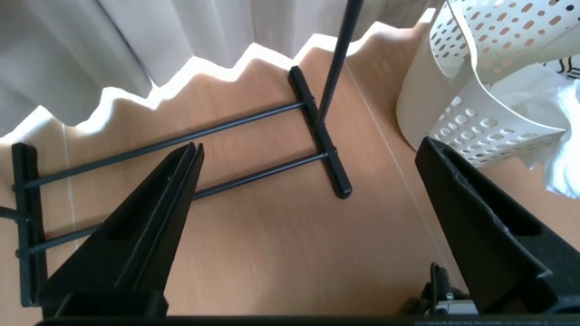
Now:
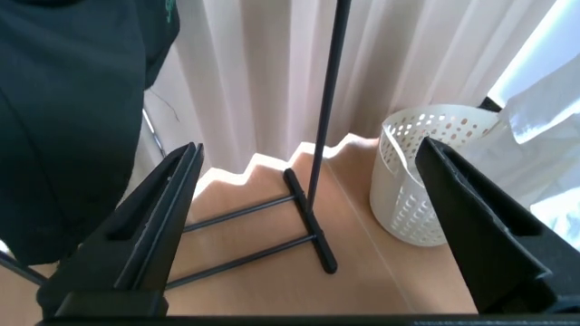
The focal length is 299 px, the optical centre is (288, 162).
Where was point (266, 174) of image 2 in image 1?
[266, 72]
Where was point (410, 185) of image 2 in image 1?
[474, 95]
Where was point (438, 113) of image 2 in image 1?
out of view
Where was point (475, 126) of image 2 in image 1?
[570, 8]
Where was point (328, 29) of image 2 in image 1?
out of view
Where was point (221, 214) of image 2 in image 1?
[210, 124]
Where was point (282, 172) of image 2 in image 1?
[286, 71]
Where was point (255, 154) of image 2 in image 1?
[251, 44]
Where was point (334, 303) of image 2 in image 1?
[346, 233]
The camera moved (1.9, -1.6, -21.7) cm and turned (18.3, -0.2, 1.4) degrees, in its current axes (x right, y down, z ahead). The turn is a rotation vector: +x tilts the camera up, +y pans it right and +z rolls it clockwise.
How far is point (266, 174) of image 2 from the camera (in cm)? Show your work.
In image 1: (266, 72)
Lens distortion: small
Without the rotation = (266, 72) rotated by (-18.3, 0.2, -1.4) degrees = (267, 171)
Disparity in y = 171 - 174 = -3 px, too small to triangulate
Depth by eye ≈ 115.8 cm
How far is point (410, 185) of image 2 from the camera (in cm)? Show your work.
In image 1: (474, 95)
Lens distortion: small
Without the rotation = (474, 95) rotated by (-18.3, 0.2, -1.4) degrees = (471, 187)
Disparity in x = 471 - 410 = 61 px
Pixels from centre = 471 - 288 = 183 px
Depth = (focal length * move right - pixels from centre * move ahead) / disparity = (299 * 1.9 - 183 * (-21.7)) / 61 = (568.1 - (-3971.1)) / 61 = 4539.2 / 61 = 74.4 cm
